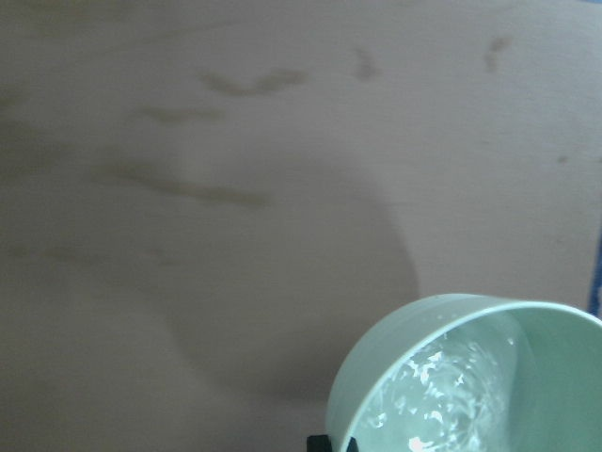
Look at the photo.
**Question:** From where this photo was taken, how far away is point [175, 222]?
**Answer:** Estimated at 195 mm.

**Question:** Quick one: depth of point [65, 48]?
**Answer:** 172 mm or so.

**Question:** Tell me which of point [374, 150] and point [105, 172] is more distant from the lens.
**Answer:** Point [374, 150].

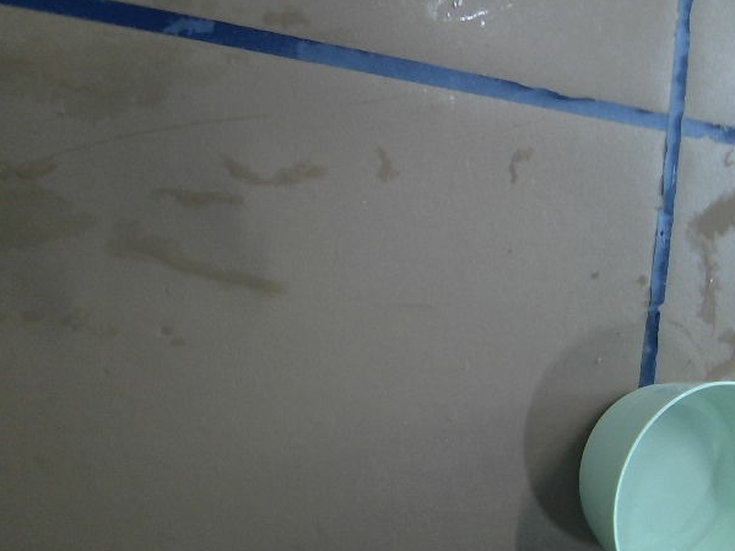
**Question:** From where this photo was taken, how far away is point [657, 345]?
**Answer:** Estimated at 320 mm.

**Question:** Quick one: depth of point [102, 491]?
**Answer:** 249 mm or so.

